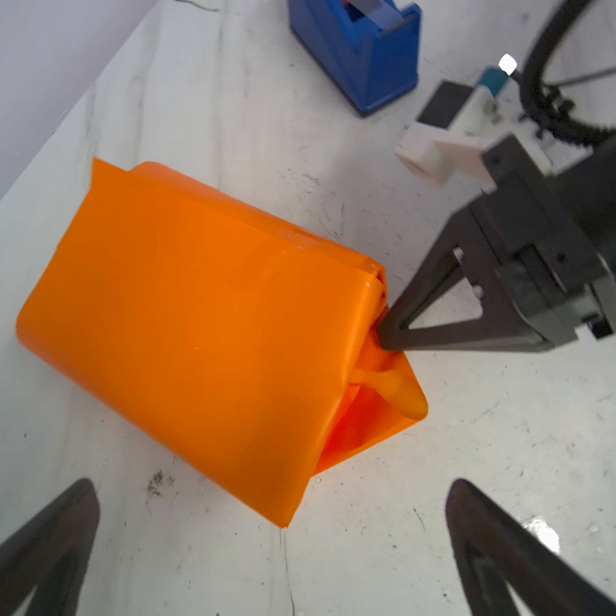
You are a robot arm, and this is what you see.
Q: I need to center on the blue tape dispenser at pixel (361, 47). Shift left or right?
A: Right
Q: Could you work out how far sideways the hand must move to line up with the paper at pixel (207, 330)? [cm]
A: Left by 3.7 centimetres
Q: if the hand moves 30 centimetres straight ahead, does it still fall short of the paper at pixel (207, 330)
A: No
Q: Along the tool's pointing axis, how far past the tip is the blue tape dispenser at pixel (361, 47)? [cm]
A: Roughly 28.8 centimetres
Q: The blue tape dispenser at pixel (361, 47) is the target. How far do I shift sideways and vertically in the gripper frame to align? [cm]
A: Right by 7.7 centimetres / up by 13.7 centimetres
